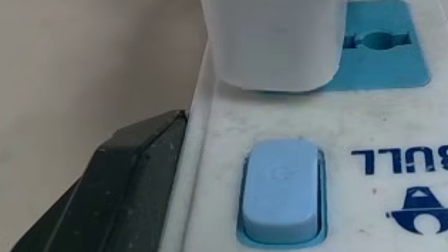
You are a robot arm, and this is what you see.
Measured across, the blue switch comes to 1.2 centimetres.
